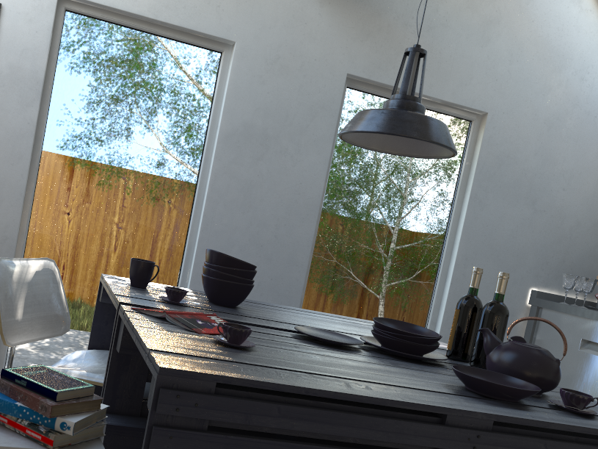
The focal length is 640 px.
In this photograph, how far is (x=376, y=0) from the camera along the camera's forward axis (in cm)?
397

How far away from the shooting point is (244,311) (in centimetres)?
250

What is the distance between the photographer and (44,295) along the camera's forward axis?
255 cm

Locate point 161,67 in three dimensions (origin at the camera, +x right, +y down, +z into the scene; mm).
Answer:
(-765, -879, 3610)

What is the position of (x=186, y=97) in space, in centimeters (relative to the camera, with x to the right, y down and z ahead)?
(-64, -72, 367)

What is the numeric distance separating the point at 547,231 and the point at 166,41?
273cm

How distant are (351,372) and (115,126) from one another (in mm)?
2357

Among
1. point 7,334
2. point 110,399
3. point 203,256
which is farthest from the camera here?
point 203,256

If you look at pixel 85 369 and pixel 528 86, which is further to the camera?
pixel 528 86

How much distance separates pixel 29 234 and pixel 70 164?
1.48 feet

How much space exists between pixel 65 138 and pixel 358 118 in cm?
181

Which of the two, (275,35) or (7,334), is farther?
(275,35)

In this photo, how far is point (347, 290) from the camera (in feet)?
13.4

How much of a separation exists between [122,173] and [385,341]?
199cm

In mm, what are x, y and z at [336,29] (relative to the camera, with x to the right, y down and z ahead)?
(219, -1122, 3887)

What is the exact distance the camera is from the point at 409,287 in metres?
4.24

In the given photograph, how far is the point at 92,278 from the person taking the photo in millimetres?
3511

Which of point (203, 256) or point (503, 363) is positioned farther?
point (203, 256)

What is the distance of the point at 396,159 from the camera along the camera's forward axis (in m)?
4.16

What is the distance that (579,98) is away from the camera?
14.9 ft

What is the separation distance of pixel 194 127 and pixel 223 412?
260 cm

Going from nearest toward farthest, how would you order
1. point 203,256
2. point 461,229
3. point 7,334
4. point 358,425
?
1. point 358,425
2. point 7,334
3. point 203,256
4. point 461,229

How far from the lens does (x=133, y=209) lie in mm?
3584
